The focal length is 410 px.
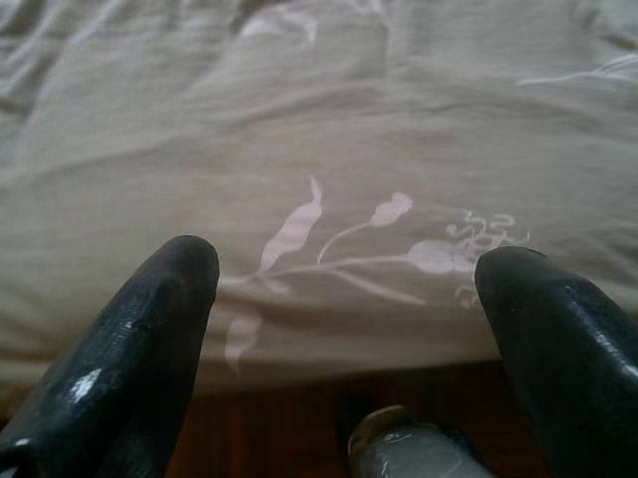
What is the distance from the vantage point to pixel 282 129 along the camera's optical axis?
0.27 m

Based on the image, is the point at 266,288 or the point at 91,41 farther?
the point at 91,41

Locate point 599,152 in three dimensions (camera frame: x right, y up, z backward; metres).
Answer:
(0.173, 0.053, -0.249)

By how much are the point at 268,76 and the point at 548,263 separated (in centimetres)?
25.1

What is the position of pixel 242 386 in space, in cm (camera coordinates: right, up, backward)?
(-5.4, -10.1, -27.2)

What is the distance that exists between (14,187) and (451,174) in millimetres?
295

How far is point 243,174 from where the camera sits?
26.6cm

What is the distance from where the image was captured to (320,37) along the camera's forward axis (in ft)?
0.96

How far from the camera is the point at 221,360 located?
0.26m

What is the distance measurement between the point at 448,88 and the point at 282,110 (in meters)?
0.11

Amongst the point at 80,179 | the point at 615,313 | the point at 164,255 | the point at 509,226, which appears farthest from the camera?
the point at 80,179

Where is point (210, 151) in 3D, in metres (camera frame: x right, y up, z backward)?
(-0.076, 0.058, -0.272)

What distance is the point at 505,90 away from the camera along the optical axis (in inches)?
10.45

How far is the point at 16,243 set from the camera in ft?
0.87

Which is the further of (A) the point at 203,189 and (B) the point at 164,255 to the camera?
(A) the point at 203,189

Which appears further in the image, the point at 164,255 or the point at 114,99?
the point at 114,99

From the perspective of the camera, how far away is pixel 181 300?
0.245ft

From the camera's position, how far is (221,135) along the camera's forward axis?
0.28 meters

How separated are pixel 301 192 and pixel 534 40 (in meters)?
0.20

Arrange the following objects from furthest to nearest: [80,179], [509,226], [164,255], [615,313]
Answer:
1. [80,179]
2. [509,226]
3. [164,255]
4. [615,313]

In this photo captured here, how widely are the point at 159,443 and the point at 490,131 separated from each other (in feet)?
0.84

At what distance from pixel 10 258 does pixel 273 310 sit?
0.18 metres

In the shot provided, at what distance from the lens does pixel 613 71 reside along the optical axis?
0.26 m
